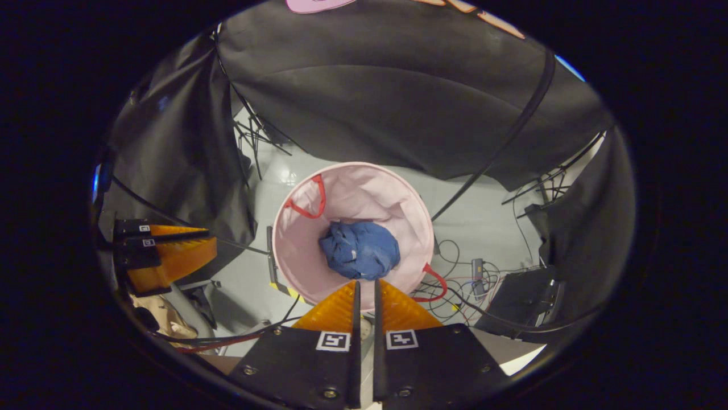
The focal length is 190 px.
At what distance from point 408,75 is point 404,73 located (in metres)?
0.01

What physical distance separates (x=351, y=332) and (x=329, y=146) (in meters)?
0.87

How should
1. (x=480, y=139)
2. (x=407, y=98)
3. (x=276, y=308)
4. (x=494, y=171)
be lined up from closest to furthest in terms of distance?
(x=407, y=98) → (x=480, y=139) → (x=276, y=308) → (x=494, y=171)

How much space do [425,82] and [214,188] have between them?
92.1cm

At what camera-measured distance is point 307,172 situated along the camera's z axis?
0.88m

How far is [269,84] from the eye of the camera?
1.557 ft

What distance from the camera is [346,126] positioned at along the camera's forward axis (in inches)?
26.22

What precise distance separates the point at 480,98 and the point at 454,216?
0.65 metres

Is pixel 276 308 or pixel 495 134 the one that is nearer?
pixel 495 134

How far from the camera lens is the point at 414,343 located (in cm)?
5.5

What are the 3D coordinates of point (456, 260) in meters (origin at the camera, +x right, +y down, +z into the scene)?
(0.454, 0.287, 0.788)

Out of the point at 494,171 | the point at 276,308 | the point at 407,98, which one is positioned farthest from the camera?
the point at 494,171

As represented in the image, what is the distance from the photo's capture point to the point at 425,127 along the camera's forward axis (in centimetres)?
58.3

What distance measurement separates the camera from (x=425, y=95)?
0.45 m

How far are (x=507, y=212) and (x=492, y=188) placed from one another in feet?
0.65

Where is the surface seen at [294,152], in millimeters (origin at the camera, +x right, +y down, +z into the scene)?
(-392, -356, 910)

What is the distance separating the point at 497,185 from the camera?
35.05 inches

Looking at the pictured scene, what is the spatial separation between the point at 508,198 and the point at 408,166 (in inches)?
27.71

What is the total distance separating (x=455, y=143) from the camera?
611mm

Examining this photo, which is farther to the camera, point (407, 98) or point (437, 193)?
point (437, 193)

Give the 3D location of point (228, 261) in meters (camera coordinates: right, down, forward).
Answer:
(-0.747, 0.320, 0.746)

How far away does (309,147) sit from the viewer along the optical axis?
2.798 ft

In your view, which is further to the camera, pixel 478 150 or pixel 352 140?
pixel 352 140
